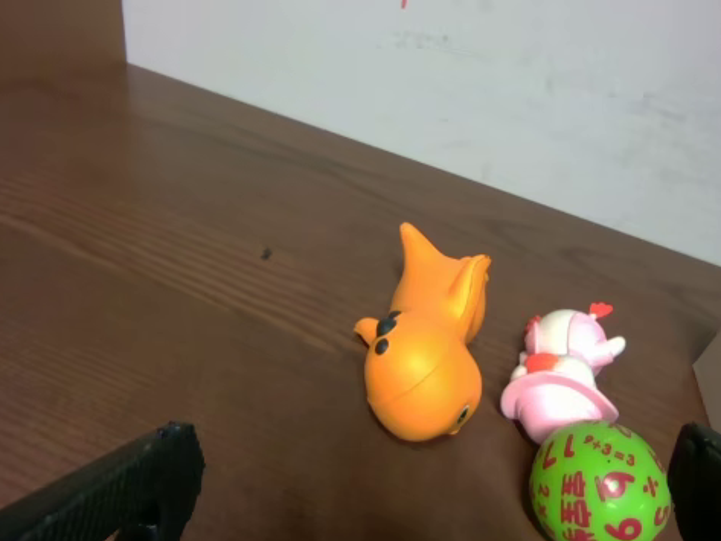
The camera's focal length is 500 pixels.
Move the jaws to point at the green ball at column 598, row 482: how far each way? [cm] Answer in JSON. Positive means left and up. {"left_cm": -8, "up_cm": -11}
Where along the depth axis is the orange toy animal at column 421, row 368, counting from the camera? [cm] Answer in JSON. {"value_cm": 25}
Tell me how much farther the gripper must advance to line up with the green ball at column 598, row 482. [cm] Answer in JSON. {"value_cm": 9}
